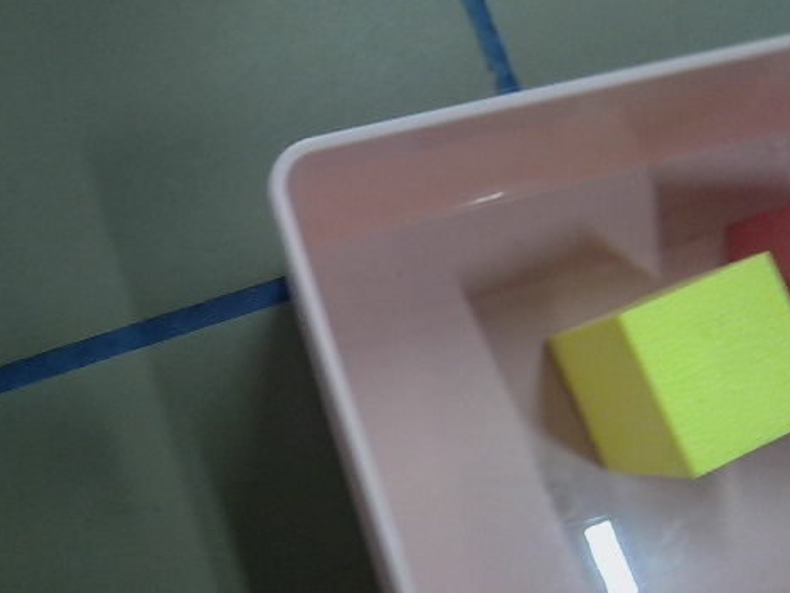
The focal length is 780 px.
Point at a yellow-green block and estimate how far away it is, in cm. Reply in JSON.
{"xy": [703, 371], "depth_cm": 26.7}
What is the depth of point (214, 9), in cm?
32.3
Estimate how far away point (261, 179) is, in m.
0.320
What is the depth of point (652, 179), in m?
0.337
